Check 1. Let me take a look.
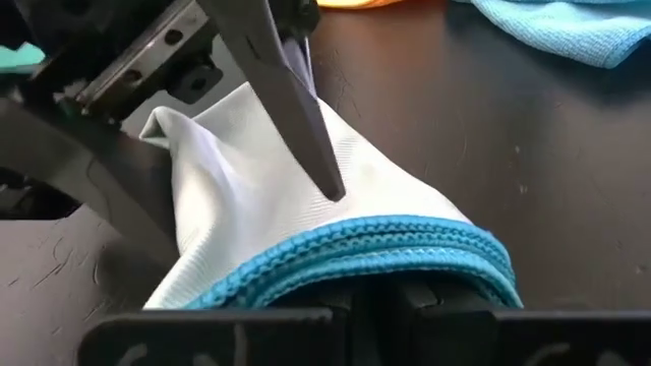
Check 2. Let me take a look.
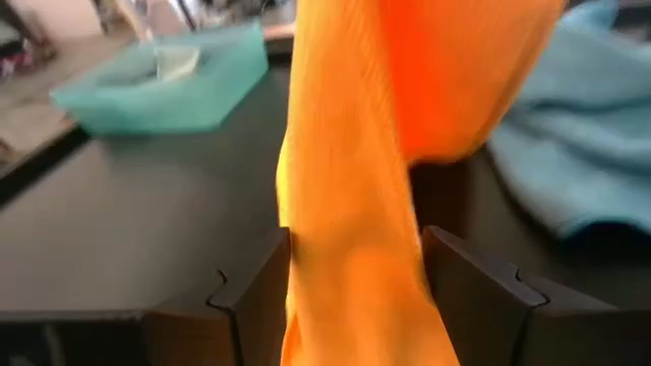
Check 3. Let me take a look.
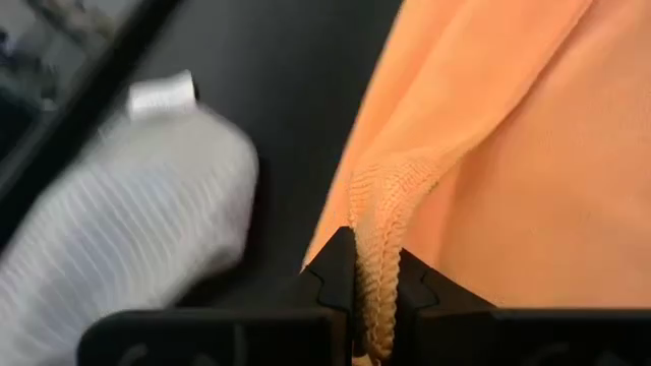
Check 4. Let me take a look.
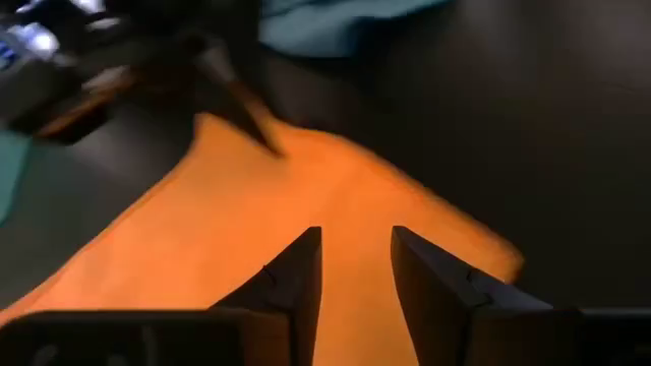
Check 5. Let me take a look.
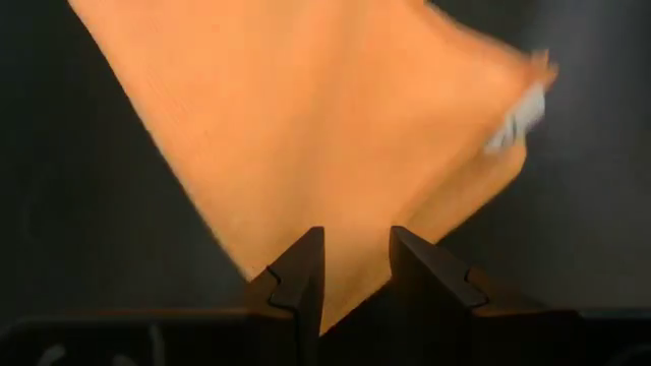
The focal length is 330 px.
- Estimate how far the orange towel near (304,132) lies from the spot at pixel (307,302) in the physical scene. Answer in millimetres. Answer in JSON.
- {"estimate_mm": 81}
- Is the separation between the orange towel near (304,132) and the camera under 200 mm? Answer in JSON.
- {"estimate": true}
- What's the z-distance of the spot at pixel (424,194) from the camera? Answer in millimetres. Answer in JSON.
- {"estimate_mm": 132}
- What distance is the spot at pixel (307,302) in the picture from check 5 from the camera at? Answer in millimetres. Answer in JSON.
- {"estimate_mm": 69}
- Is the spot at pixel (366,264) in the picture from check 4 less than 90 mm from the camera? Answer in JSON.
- {"estimate": false}
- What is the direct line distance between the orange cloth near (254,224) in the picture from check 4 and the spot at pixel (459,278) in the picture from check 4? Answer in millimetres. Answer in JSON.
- {"estimate_mm": 125}
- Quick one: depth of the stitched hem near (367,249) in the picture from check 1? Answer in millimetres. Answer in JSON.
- {"estimate_mm": 73}
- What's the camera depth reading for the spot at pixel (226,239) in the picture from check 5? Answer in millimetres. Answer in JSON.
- {"estimate_mm": 126}
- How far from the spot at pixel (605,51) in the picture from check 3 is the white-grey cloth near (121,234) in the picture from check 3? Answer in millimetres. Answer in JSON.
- {"estimate_mm": 281}
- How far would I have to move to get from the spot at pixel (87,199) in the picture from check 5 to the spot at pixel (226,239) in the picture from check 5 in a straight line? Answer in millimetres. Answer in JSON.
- {"estimate_mm": 62}
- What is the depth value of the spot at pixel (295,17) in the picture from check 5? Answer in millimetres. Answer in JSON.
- {"estimate_mm": 150}
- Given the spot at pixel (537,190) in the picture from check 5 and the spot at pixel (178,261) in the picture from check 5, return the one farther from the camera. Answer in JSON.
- {"estimate": "spot at pixel (537,190) in the picture from check 5"}
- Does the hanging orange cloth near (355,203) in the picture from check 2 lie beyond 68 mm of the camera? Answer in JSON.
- {"estimate": true}
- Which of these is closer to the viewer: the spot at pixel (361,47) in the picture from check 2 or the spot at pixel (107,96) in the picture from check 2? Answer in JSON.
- {"estimate": "spot at pixel (361,47) in the picture from check 2"}
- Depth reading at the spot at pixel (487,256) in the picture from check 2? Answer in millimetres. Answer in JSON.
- {"estimate_mm": 81}
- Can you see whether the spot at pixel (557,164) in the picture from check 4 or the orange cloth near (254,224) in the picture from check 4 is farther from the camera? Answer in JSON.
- {"estimate": "orange cloth near (254,224) in the picture from check 4"}
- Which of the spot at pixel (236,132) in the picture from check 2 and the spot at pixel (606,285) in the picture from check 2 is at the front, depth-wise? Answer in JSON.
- {"estimate": "spot at pixel (606,285) in the picture from check 2"}
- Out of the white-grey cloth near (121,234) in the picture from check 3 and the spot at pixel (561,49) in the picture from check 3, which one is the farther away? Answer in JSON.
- {"estimate": "white-grey cloth near (121,234) in the picture from check 3"}
